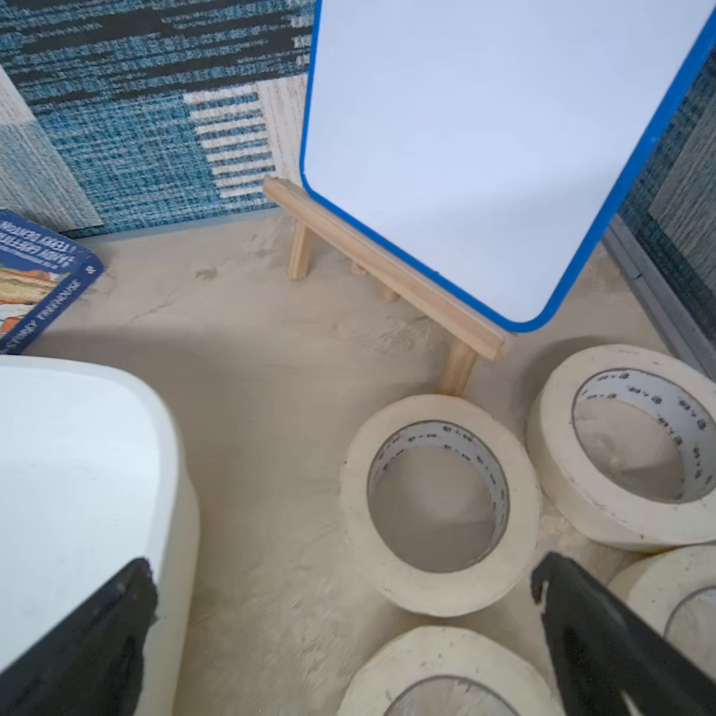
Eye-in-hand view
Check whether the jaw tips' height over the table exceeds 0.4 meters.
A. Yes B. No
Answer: B
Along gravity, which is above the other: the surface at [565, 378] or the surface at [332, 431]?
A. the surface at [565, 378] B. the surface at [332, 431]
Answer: A
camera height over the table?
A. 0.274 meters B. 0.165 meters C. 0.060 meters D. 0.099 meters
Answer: A
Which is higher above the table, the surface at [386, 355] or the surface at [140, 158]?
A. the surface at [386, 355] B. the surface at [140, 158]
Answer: B
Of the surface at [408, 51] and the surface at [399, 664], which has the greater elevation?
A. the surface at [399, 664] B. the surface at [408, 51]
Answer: B
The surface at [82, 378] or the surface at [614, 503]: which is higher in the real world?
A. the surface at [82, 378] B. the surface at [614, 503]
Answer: A
